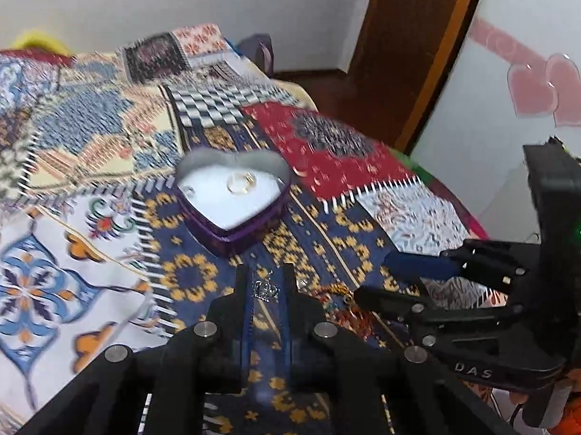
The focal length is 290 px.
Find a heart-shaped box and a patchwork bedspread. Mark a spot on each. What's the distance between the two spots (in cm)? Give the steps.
Heart-shaped box: at (225, 242), depth ≈ 20.4 cm
Patchwork bedspread: at (62, 248), depth ≈ 18.3 cm
Difference across the image ≈ 12.9 cm
Depth difference = 20.4 - 18.3 = 2.1 cm
Total distance = √(difference across the image² + depth difference²) = √(12.9² + 2.1²) = 13.1 cm
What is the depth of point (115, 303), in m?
0.166
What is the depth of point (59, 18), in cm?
83.6
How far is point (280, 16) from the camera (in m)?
1.507
